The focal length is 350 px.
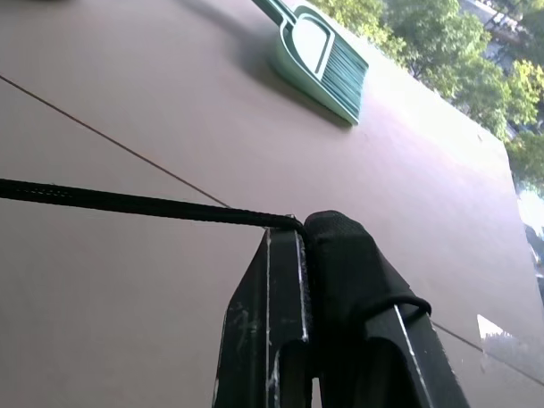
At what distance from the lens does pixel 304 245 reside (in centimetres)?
7.7

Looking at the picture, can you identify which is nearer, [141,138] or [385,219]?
[141,138]

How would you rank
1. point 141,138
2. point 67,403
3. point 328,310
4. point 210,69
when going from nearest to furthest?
point 328,310, point 67,403, point 141,138, point 210,69

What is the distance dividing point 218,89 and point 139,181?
0.136 metres

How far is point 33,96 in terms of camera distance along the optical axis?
218 mm

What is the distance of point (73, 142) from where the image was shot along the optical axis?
21.2 cm

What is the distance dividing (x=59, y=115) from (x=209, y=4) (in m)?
0.241

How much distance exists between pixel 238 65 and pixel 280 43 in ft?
0.157

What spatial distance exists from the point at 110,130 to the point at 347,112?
25.4 cm

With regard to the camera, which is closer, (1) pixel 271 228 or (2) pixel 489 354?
(1) pixel 271 228

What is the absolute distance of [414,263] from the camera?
316mm

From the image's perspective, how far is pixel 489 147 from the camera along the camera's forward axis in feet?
1.989

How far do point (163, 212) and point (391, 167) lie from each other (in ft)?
1.165

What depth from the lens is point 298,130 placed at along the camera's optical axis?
0.341 metres

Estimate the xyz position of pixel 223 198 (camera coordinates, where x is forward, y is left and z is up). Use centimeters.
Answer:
(24.2, 3.3, 0.4)

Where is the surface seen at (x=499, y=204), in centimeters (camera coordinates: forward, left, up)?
(48.9, -31.9, -0.1)

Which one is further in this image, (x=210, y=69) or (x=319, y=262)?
(x=210, y=69)

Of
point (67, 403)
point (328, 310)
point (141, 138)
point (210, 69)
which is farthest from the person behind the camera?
point (210, 69)

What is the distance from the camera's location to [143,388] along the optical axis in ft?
0.494

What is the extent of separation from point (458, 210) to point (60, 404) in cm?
42.2

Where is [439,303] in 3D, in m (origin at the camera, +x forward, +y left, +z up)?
(0.299, -0.143, -0.086)

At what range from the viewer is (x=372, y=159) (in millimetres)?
382

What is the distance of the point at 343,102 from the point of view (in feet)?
1.282
